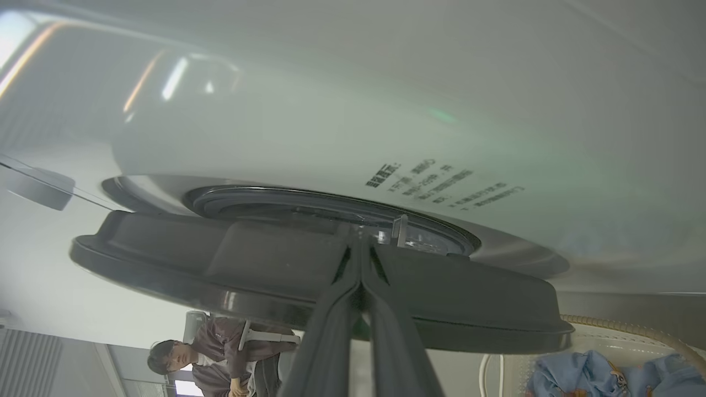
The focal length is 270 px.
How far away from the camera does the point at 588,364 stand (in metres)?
0.40

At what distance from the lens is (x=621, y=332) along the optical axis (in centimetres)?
30.6

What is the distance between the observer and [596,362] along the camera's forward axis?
392 millimetres

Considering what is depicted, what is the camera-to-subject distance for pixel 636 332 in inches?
11.35

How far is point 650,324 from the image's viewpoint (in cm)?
29.4
